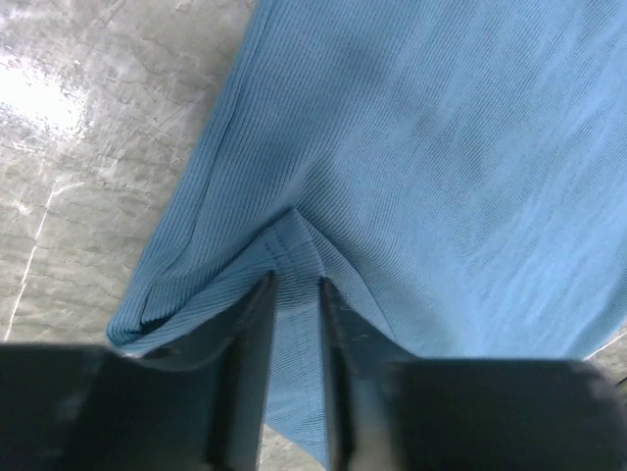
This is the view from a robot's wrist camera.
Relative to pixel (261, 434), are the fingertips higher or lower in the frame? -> higher
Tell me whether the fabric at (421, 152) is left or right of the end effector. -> right
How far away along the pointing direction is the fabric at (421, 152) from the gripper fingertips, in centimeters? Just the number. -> 5.4
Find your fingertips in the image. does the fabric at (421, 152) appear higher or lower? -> higher
